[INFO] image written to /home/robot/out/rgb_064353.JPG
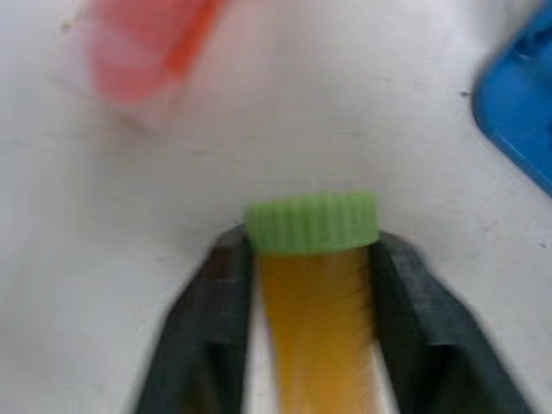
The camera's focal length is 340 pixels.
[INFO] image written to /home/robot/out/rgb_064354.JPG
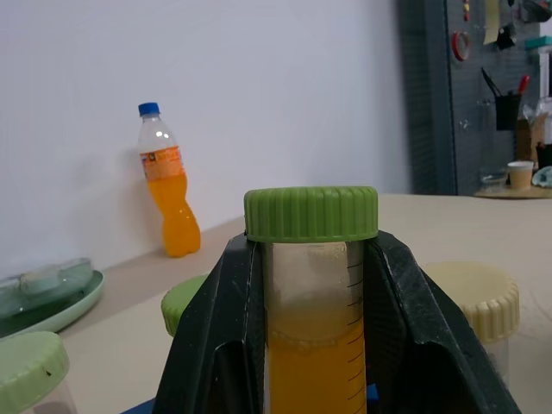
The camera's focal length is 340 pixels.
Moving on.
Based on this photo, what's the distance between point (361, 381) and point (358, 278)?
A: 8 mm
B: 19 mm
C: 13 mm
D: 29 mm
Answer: D
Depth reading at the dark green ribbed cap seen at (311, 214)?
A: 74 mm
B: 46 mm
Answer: A
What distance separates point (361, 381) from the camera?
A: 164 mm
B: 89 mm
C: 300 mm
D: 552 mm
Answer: B
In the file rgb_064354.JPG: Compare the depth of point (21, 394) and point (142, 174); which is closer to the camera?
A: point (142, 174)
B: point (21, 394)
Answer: B
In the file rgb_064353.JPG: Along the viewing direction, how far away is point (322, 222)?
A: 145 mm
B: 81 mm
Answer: B
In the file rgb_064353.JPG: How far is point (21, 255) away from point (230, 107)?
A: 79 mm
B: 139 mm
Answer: A
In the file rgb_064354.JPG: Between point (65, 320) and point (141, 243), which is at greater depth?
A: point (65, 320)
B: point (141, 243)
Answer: B
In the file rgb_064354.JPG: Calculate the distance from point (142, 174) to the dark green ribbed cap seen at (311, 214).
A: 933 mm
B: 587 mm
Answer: B
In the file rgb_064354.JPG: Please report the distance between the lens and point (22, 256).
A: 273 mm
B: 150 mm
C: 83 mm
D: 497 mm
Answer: D
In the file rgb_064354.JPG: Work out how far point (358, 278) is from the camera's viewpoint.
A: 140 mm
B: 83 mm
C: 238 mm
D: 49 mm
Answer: B
